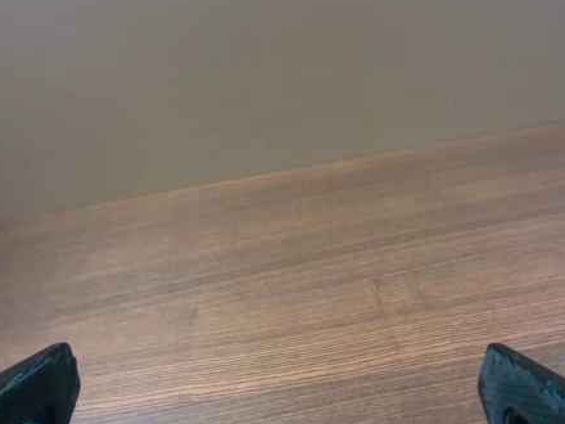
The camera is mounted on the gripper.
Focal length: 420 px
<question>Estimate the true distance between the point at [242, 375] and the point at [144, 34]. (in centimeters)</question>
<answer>42.7 cm</answer>
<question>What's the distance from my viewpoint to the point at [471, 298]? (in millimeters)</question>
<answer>339 mm</answer>
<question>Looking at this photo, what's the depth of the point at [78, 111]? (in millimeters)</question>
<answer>559 mm</answer>
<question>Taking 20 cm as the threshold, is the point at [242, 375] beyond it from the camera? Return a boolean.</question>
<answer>true</answer>
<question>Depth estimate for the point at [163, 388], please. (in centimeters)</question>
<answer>30.9 cm</answer>
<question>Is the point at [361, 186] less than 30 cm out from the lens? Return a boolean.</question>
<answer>false</answer>
